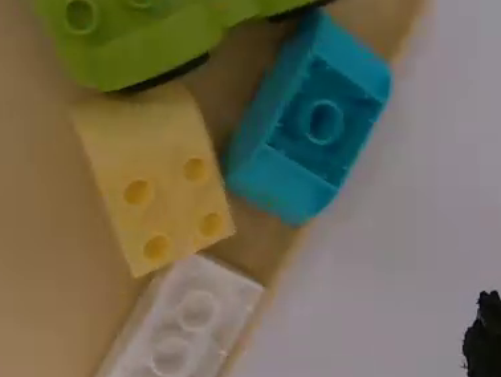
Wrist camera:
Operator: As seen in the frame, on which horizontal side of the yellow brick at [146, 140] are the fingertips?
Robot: right
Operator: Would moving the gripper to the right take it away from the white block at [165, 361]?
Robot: Yes
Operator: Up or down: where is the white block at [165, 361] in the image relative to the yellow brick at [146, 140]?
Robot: down
